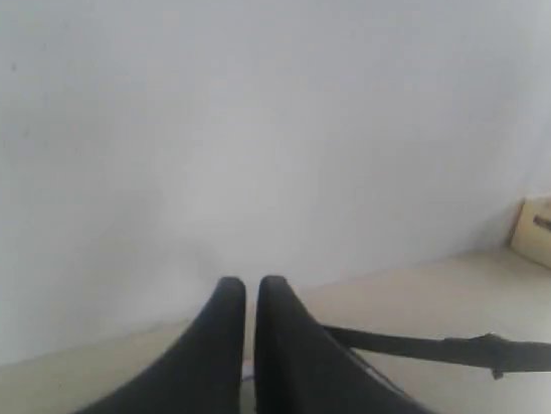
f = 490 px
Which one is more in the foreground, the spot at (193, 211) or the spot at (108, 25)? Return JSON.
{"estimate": "spot at (108, 25)"}
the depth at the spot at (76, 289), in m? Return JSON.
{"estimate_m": 0.569}
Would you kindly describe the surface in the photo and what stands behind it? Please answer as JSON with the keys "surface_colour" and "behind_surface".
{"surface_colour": "light beige", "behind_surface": "plain pale wall"}
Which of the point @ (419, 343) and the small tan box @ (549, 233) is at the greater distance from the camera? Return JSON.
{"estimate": "small tan box"}
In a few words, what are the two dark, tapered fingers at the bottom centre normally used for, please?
Gripping and picking up objects
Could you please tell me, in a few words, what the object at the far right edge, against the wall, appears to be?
A tan box or bin, partly in view
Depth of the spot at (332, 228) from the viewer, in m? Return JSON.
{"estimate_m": 0.765}
